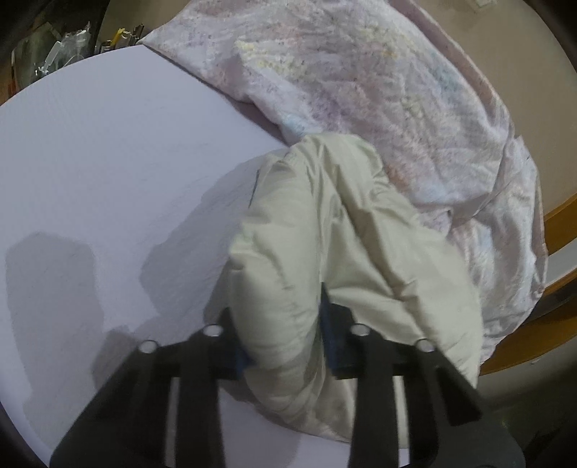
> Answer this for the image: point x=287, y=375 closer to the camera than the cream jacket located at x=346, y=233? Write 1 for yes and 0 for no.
1
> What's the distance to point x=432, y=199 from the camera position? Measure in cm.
25.9 centimetres.
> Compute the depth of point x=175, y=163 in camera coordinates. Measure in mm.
151 millimetres.
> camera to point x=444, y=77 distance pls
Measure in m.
0.179 metres.
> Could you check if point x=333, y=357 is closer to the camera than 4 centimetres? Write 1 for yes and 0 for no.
0
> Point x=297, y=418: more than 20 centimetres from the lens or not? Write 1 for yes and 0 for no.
0
